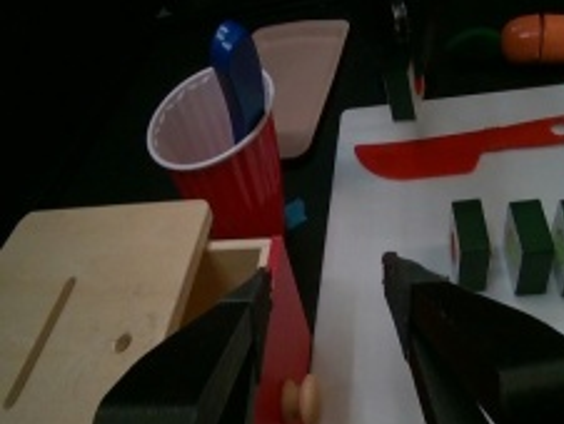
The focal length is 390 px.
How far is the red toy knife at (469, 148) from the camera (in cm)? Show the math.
Actual size: about 3.3 cm
Opposite edges: (467, 133), (472, 170)
Size in the image = sqrt((472 - 467)^2 + (170 - 133)^2) = 37 px
Distance from the camera = focal length * actual size / size in the image = 390 * 3.3 / 37 = 34.8 cm
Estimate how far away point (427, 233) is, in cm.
30.1
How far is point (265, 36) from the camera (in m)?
0.541
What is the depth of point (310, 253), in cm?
31.9
